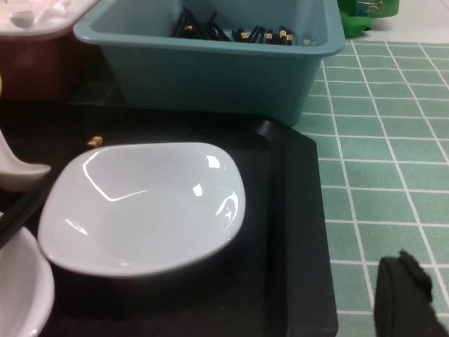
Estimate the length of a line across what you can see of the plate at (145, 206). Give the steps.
Physical size ≈ 12.3 cm
Edge pixels: (41, 215), (245, 206)
Size in the image = sqrt((245 - 41)^2 + (215 - 206)^2) = 204 px
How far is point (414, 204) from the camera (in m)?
0.346
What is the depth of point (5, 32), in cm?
34.3
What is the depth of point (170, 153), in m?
0.324
